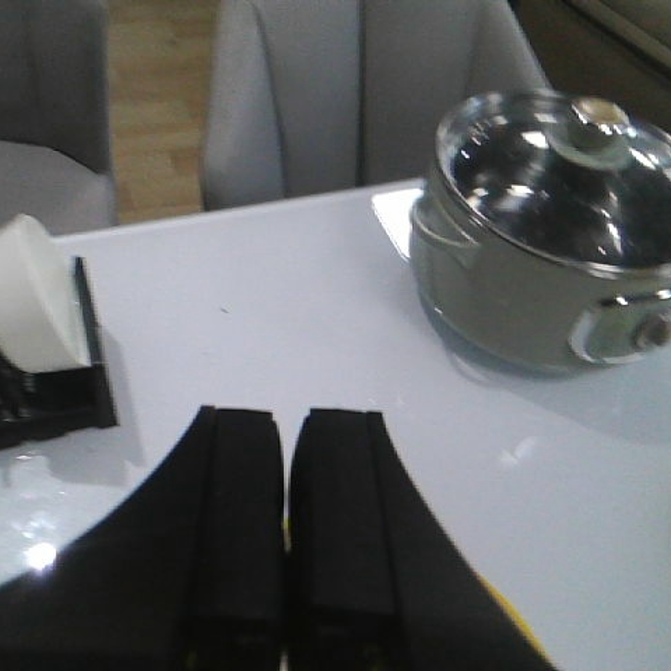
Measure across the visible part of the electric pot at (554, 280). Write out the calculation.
Actual span ≈ 22.4 cm
Opposite edges: (520, 362), (605, 101)
Apparent span = √((605 − 520)² + (362 − 101)²) = 274 px
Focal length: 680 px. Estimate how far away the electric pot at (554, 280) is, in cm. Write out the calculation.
Distance from the camera = focal length × actual span / apparent span = 680 × 22.4 / 274 = 55.6 cm
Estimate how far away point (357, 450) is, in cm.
10.1
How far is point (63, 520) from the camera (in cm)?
50.2
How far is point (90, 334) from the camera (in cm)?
51.2
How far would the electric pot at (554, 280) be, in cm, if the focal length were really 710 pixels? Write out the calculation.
Distance from the camera = focal length × actual span / apparent span = 710 × 22.4 / 274 = 58.0 cm
